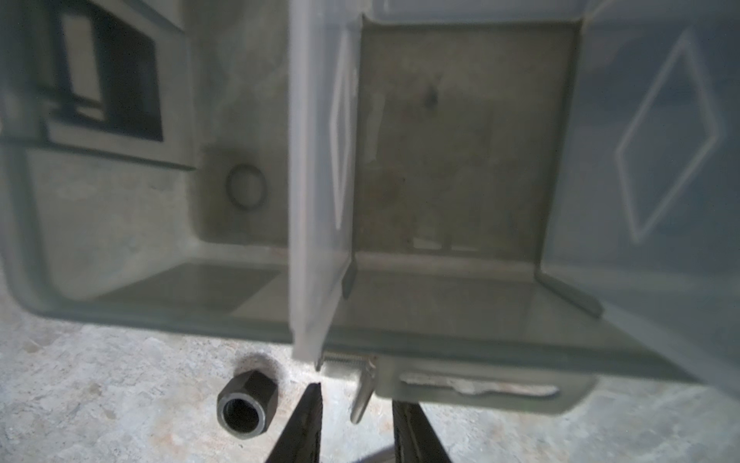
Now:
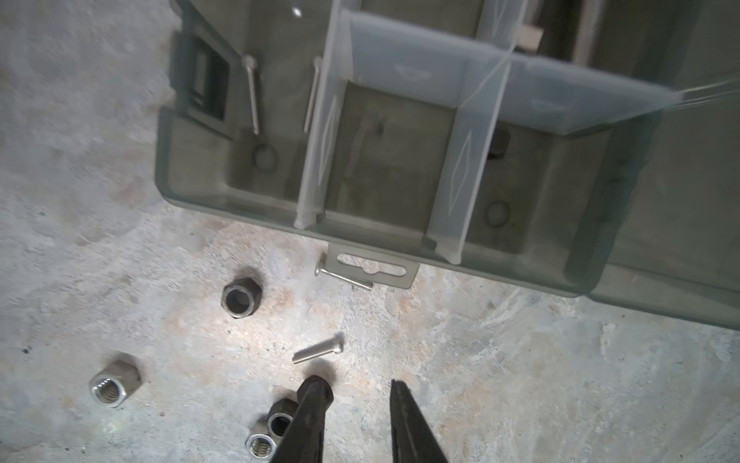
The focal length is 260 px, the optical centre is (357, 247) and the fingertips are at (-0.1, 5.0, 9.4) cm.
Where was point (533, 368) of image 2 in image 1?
out of view
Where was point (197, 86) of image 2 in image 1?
[77, 83]
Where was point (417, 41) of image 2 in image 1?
out of view
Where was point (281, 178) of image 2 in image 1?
[278, 213]
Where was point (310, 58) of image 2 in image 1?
[285, 4]
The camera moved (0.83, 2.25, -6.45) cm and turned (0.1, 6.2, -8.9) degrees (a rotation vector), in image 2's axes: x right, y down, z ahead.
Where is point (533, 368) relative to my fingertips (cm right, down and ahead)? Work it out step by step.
In image 1: out of view, so can't triangulate
Depth: about 17.6 cm
Right of the camera: about 12.0 cm
Down from the camera: about 7.6 cm
From the fingertips = (right, down, depth) - fingertips = (12.0, 7.6, 17.6) - (-0.1, 5.0, 9.4) = (12.1, 2.6, 8.2) cm
Is that point where the fingertips would close? no
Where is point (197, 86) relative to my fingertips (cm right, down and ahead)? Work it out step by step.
In image 1: (77, 83)
Lens distortion: small
Without the rotation = (77, 83) rotated by (-0.1, -6.2, 8.9) degrees = (43, 13)
Disparity in x = 43 - 197 = -154 px
Pixels from centre = 43 - 357 = -314 px
Depth = (focal length * move right - pixels from centre * move ahead) / disparity = (260 * 0.83 - (-314) * (-6.45)) / (-154) = (215.8 - 2025.3) / (-154) = -1809.5 / (-154) = 11.8 cm
Right of the camera: about -7.3 cm
Down from the camera: about -6.9 cm
From the fingertips = (right, down, depth) - fingertips = (-7.3, -6.9, 11.8) - (-0.1, 5.0, 9.4) = (-7.2, -11.9, 2.4) cm
Is that point where the fingertips would close? no
